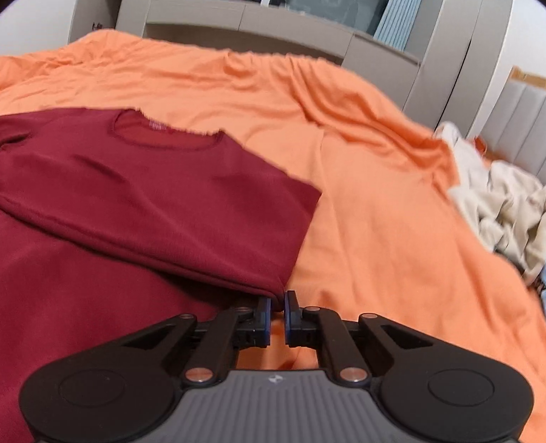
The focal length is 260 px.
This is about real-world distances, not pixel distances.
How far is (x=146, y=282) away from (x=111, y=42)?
1243 mm

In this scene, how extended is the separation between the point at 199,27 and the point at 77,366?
1.897m

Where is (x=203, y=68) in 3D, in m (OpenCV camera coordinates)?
(-0.200, -0.443, 0.645)

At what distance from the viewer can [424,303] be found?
7.54 inches

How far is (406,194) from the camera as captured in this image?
12.12 inches

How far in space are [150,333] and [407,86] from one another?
5.733 feet

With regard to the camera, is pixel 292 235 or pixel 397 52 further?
pixel 397 52

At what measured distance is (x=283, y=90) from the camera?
62.6 cm

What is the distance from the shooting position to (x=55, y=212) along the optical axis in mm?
145

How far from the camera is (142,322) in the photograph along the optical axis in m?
0.115

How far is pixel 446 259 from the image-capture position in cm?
21.5

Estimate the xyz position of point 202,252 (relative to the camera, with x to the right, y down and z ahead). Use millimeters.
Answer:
(-43, 19, 154)

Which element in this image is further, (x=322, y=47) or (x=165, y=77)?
(x=322, y=47)

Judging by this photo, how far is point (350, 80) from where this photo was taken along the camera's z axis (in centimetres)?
60.9

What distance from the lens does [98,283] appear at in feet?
0.395

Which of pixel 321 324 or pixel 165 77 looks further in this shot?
pixel 165 77

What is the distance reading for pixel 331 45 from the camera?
1.261 meters

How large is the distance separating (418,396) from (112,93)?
62.9cm

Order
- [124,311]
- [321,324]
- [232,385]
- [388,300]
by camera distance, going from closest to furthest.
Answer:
[232,385]
[321,324]
[124,311]
[388,300]

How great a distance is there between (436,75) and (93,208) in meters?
1.814

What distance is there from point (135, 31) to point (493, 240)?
2076 mm

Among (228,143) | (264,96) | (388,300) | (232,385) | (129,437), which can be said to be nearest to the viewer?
(129,437)

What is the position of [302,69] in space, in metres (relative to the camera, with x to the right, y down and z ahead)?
(0.079, -0.419, 0.633)
